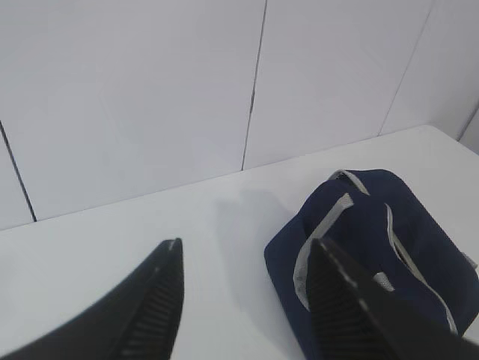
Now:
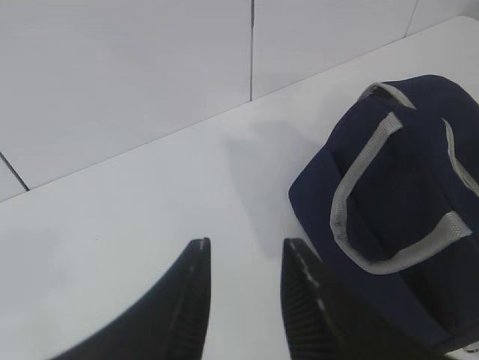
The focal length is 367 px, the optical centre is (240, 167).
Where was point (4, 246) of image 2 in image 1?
[7, 266]
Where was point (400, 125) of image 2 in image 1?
[352, 203]
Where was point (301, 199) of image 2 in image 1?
[273, 256]
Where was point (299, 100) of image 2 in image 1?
[283, 175]
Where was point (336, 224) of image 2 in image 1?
[298, 278]
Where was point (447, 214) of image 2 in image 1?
[377, 274]
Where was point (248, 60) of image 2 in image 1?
[244, 136]
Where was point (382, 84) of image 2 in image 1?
[346, 171]
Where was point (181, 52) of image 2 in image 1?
[191, 123]
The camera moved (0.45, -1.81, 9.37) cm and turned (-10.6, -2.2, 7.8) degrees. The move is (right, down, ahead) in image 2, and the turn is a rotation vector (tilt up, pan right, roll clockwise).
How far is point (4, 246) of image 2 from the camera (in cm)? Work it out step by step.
In image 1: (7, 266)
Lens distortion: small
Corrected for the turn = (7, 266) rotated by (10.6, 2.2, -7.8) degrees = (45, 222)
Shift in x = 45 - 4 = 41 px
Pixels from centre = 45 - 240 = -195 px
Depth = (focal length * move right - pixels from centre * move ahead) / shift = (367 * 0.45 - (-195) * 9.37) / 41 = (165.15 - (-1827.15)) / 41 = 1992.3 / 41 = 48.6 cm
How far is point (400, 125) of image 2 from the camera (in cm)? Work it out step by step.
In image 1: (352, 203)
Lens distortion: small
Corrected for the turn = (352, 203) rotated by (10.6, 2.2, -7.8) degrees = (367, 118)
Shift in x = 367 - 400 = -33 px
Pixels from centre = 367 - 240 = 127 px
Depth = (focal length * move right - pixels from centre * move ahead) / shift = (367 * 0.45 - 127 * 9.37) / (-33) = (165.15 - 1189.99) / (-33) = -1024.84 / (-33) = 31.1 cm
